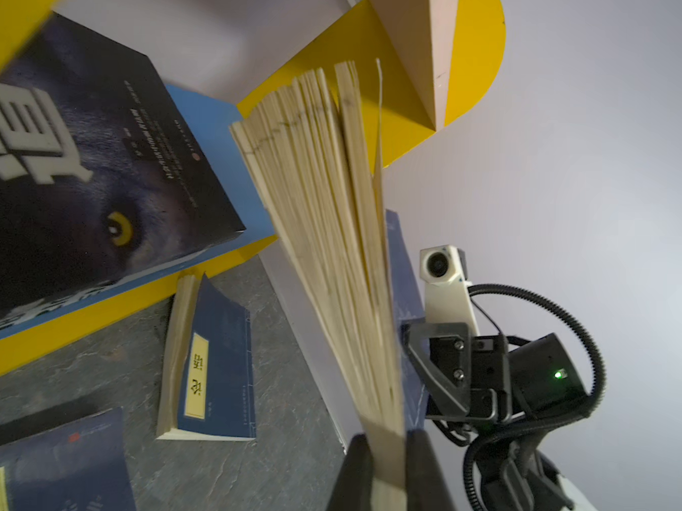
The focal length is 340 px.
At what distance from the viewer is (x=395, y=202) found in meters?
0.64

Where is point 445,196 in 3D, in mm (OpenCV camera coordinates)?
(195, -102, 609)

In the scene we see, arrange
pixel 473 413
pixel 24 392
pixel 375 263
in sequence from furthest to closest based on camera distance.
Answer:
1. pixel 24 392
2. pixel 473 413
3. pixel 375 263

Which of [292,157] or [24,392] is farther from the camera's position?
[24,392]

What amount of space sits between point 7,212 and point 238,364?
1.246 feet

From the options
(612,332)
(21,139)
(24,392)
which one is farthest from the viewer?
(612,332)

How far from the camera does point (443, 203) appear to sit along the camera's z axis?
0.61m

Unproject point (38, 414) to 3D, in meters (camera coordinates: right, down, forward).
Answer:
(-0.253, 0.126, 0.319)

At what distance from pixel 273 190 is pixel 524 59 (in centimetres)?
64.4

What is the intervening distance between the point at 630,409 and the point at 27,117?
2.545ft

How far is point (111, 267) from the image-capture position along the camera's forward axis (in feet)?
0.63

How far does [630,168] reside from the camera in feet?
1.66

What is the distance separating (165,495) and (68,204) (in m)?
0.31

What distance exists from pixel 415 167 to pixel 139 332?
484 millimetres

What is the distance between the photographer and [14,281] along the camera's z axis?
15.4 centimetres

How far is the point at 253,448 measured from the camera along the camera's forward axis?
1.547ft

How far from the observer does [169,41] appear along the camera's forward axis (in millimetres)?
521

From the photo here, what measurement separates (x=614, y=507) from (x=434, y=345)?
578mm

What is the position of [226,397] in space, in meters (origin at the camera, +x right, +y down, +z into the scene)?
(-0.145, 0.172, 0.460)

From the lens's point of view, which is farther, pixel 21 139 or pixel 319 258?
pixel 21 139

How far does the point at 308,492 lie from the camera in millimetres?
510

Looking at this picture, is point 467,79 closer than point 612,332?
Yes

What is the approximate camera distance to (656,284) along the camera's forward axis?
1.624 feet
